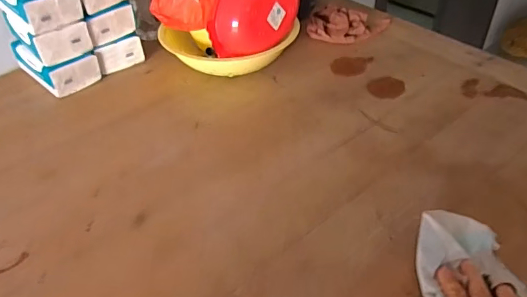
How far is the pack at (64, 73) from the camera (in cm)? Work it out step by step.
Edge pixels: (16, 61), (102, 74)
True span ≈ 16.1 cm
Span in pixels = √((102 - 16)² + (74 - 61)²) = 87 px
Focal length ≈ 450 px
Distance from the camera = focal length × true span / span in pixels = 450 × 16.1 / 87 = 83.3 cm
